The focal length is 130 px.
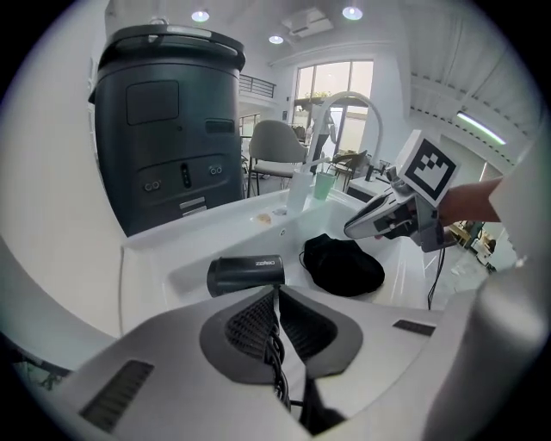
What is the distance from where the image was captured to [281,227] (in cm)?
33.6

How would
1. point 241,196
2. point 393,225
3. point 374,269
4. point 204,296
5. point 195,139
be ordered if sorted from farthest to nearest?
point 241,196 → point 195,139 → point 374,269 → point 204,296 → point 393,225

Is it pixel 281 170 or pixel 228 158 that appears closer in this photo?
pixel 228 158

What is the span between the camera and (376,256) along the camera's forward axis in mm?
381

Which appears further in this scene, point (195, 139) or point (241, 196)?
point (241, 196)

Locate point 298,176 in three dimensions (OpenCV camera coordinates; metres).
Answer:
(0.065, -0.124, 0.332)

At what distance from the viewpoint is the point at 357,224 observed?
187 millimetres

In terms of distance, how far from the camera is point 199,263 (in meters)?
0.21

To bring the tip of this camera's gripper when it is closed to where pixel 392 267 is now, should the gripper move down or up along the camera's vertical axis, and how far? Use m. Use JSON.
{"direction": "down", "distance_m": 0.081}

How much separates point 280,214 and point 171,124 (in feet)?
1.40

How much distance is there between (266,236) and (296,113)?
6388 millimetres

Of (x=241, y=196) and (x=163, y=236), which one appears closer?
(x=163, y=236)

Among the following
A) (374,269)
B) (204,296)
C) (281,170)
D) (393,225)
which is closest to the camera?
(393,225)

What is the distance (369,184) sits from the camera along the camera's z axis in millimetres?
850

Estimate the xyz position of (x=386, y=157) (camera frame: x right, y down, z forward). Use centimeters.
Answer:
(346.7, -200.3, 299.2)

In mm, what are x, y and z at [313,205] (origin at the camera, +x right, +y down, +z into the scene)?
(135, -58, 427)

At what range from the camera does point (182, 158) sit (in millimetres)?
349

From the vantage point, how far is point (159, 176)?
319 mm

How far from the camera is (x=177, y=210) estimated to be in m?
0.41

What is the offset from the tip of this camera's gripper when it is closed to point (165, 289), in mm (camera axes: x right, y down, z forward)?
(-179, 53, 47)

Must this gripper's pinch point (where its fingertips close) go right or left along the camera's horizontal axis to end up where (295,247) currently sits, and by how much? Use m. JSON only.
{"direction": "right", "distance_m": 0.064}

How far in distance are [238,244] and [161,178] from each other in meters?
0.35

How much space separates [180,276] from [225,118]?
513mm

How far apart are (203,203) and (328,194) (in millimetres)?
513

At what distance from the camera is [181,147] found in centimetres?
32.7

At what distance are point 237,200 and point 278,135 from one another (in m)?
0.50

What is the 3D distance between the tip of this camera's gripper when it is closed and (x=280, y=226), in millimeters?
224
